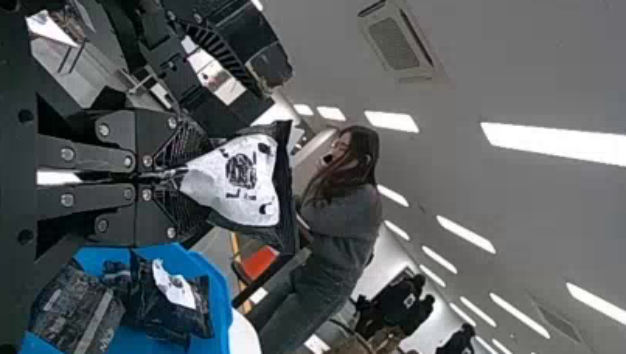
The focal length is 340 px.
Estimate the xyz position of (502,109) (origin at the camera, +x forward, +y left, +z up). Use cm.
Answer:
(276.9, -158.0, 56.4)

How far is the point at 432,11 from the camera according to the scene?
8.576 feet

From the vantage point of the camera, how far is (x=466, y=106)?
10.208 feet

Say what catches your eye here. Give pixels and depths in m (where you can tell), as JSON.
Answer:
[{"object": "held black packet", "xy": [244, 180]}, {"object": "white label", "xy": [174, 301], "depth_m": 0.396}]

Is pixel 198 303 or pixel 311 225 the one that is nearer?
pixel 198 303

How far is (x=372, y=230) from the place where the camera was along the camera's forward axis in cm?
150.1

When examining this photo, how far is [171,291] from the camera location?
39.6cm

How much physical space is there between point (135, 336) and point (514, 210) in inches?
160.97

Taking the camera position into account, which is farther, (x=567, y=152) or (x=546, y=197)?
(x=546, y=197)

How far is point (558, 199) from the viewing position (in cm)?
300.2

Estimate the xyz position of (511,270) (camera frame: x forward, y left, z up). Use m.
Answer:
(4.770, -2.854, -1.352)

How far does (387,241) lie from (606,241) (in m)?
5.361

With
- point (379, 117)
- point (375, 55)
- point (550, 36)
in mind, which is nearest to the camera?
point (550, 36)

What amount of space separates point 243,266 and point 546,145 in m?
3.172

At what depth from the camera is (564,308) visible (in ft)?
14.127

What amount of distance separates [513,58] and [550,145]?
0.769 meters

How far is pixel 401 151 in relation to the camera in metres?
5.006

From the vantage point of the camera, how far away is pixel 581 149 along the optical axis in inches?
92.25
